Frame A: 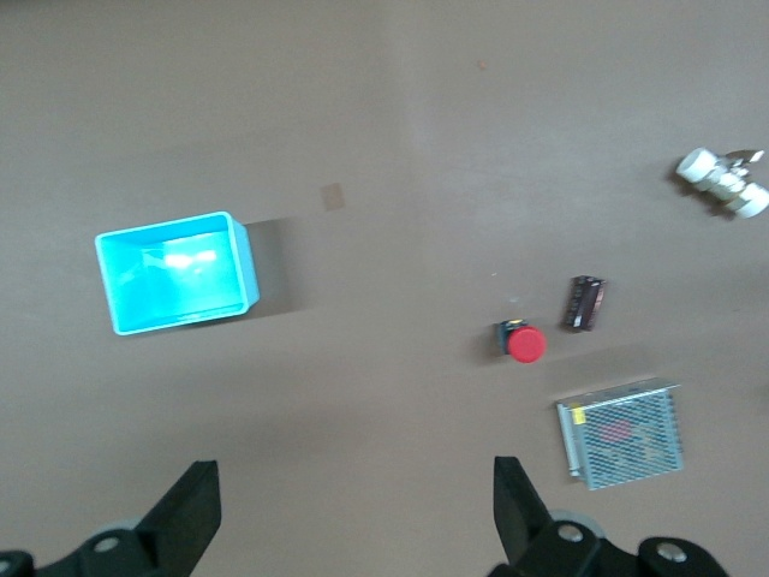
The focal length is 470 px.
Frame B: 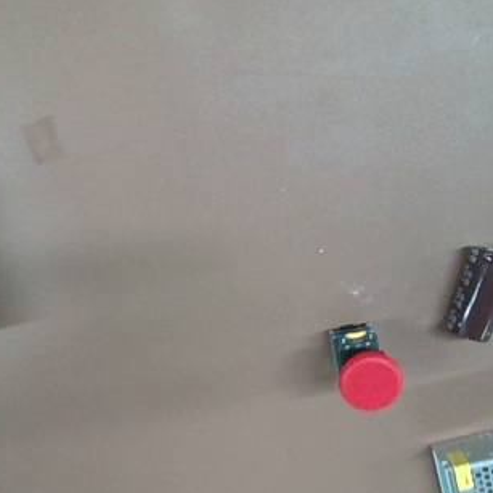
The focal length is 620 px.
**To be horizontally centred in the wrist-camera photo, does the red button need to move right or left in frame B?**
Left

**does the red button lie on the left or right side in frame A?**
Right

